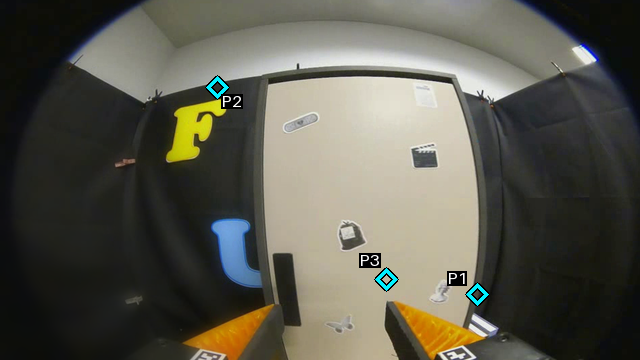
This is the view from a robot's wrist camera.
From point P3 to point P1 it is one hundred ninety-four millimetres.
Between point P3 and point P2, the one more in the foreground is point P3.
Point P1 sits two hundred seventy-three millimetres from the camera.
